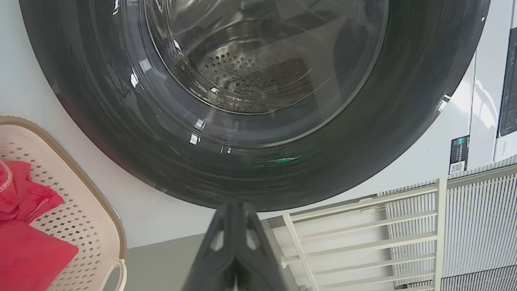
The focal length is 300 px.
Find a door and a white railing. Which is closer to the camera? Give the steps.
Door: at (431, 101), depth: about 33.3 cm
White railing: at (369, 267), depth: about 180.4 cm
Compare the depths: 33.3 < 180.4
Answer: door
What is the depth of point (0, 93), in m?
0.434
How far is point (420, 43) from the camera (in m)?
0.318
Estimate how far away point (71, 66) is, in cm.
36.4
